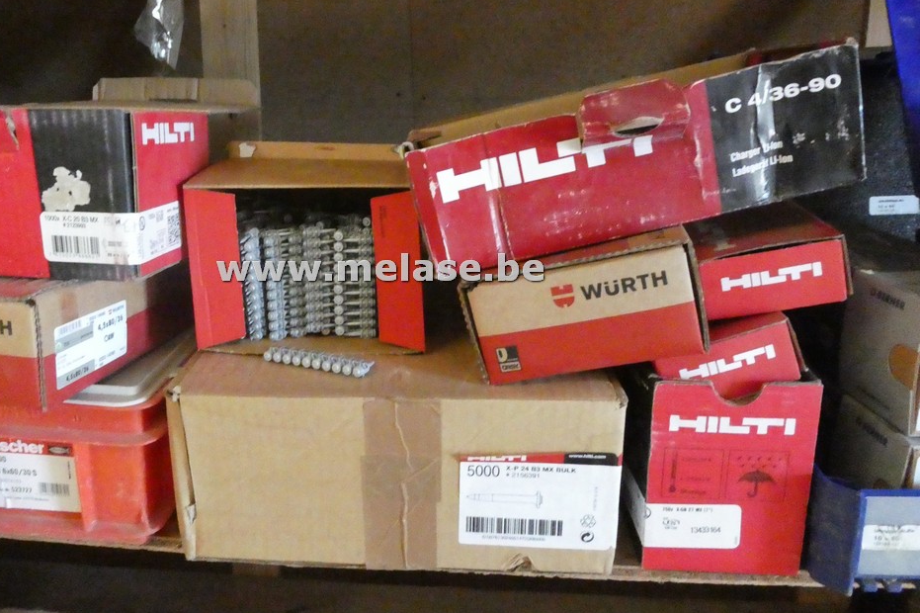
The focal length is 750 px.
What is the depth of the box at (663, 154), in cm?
55.3
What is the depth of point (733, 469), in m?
0.487
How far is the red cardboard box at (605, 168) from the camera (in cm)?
55.3
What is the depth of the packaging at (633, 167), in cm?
55.3
